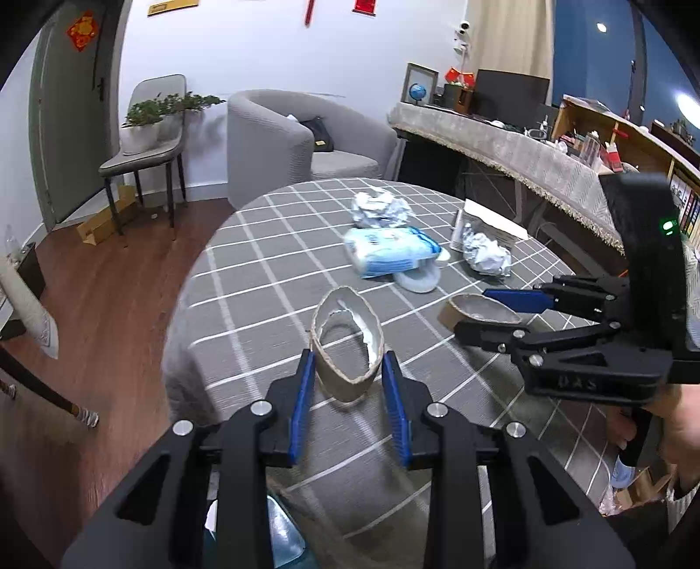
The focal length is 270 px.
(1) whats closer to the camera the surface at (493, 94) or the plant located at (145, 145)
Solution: The plant located at (145, 145).
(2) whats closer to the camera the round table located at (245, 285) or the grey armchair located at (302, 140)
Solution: The round table.
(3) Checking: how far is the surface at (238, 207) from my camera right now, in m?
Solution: Approx. 1.088 m.
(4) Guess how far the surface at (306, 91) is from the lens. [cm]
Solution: Approx. 121.8 cm.
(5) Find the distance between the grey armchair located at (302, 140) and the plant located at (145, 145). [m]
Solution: Approx. 0.827 m.
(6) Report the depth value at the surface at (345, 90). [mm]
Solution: Approx. 1277 mm.
